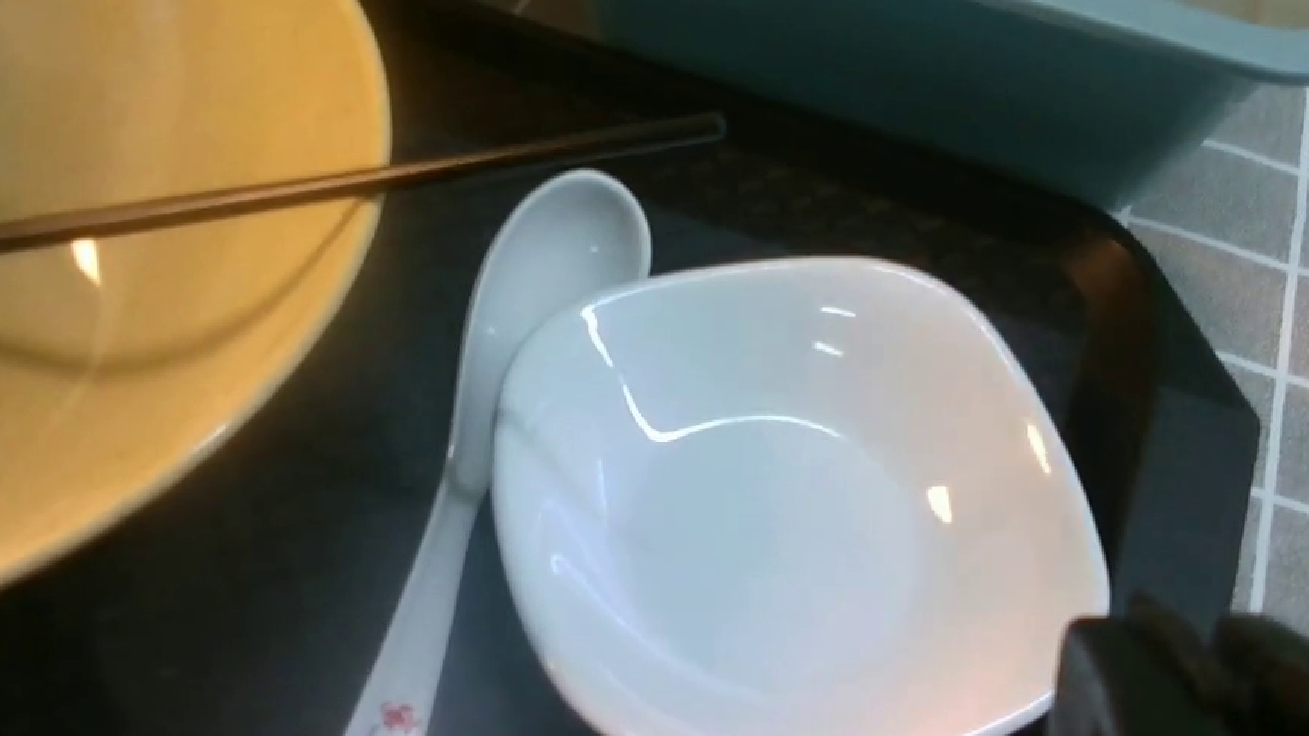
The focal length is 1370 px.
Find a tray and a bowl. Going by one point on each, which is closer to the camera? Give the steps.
Tray: pixel (76, 732), depth ≈ 29.0 cm
Bowl: pixel (799, 542), depth ≈ 31.9 cm
Compare the depths: 29.0 < 31.9
Answer: tray
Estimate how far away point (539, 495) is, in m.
0.299
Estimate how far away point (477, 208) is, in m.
0.381
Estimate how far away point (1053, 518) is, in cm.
29.8
